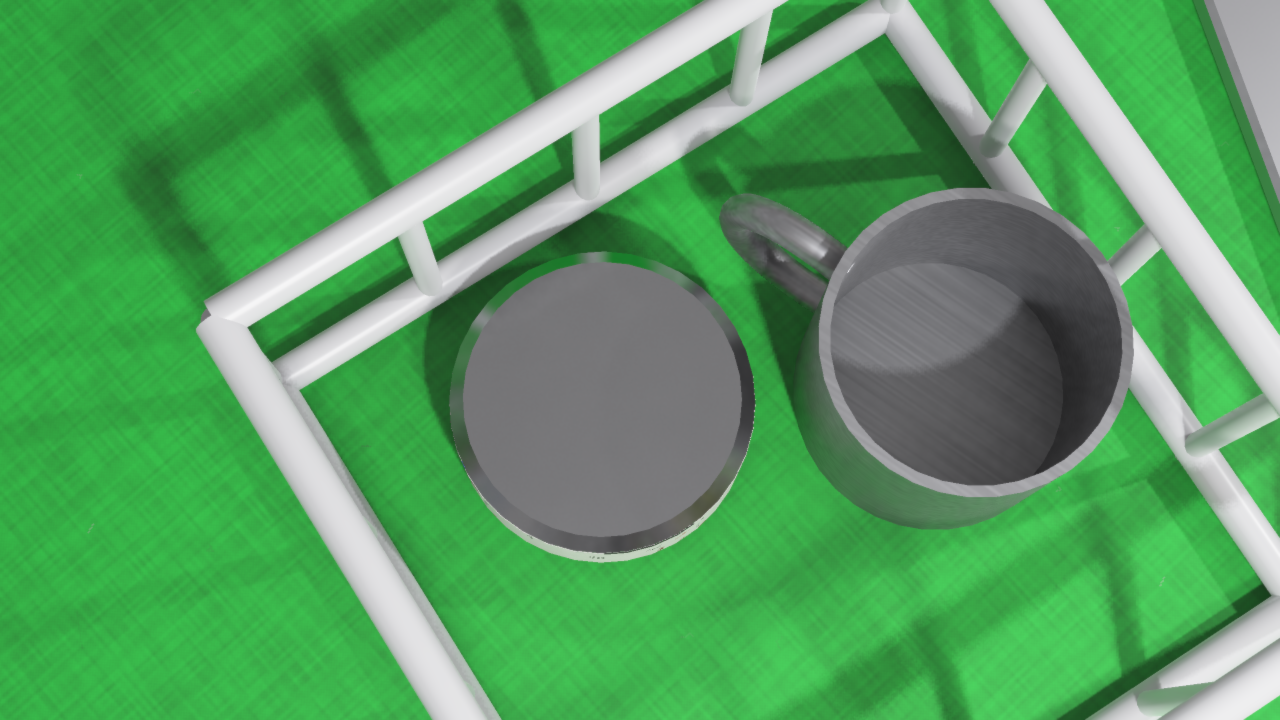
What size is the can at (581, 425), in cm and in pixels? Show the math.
Real span ≈ 8.5 cm
Endpoints: (494, 513), (710, 297)
Span in pixels = √((710 − 494)² + (513 − 297)²) = 305 px
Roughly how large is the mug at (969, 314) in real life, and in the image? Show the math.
Real span ≈ 9.6 cm
Endpoints: (793, 383), (1107, 262)
Span in pixels = √((1107 − 793)² + (383 − 262)²) = 337 px
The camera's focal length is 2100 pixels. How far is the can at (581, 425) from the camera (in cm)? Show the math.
Distance from the camera = focal length × real span / span in pixels = 2100 × 8.5 / 305 = 58.5 cm
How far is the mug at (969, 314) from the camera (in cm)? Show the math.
Distance from the camera = focal length × real span / span in pixels = 2100 × 9.6 / 337 = 59.8 cm
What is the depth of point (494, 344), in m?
0.581
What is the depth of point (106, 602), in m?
0.601
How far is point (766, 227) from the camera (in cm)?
55.8
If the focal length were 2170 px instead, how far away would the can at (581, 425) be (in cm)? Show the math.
Distance from the camera = focal length × real span / span in pixels = 2170 × 8.5 / 305 = 60.5 cm
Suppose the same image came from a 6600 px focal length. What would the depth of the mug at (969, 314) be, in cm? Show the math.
Distance from the camera = focal length × real span / span in pixels = 6600 × 9.6 / 337 = 188.0 cm
